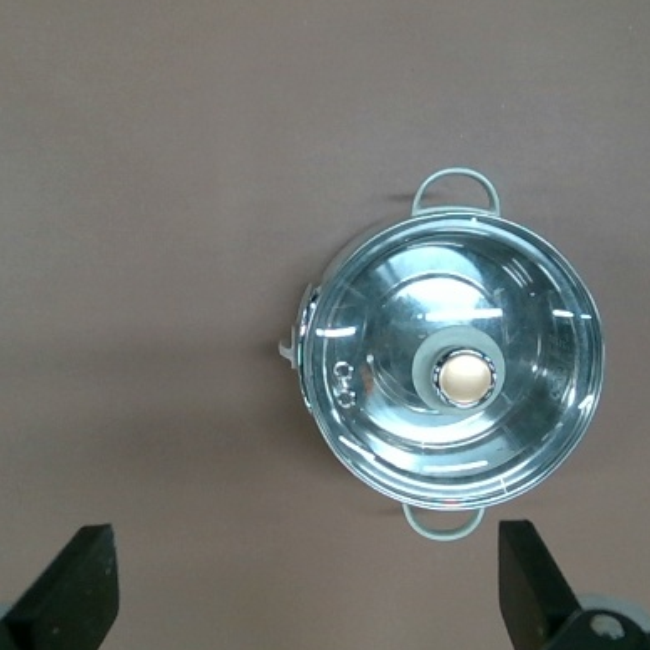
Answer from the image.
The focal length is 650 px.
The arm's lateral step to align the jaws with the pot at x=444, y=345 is 0.08 metres right.
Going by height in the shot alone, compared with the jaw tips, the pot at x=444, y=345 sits higher.
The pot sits 0.47 metres from the camera.
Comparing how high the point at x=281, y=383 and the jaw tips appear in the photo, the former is higher.
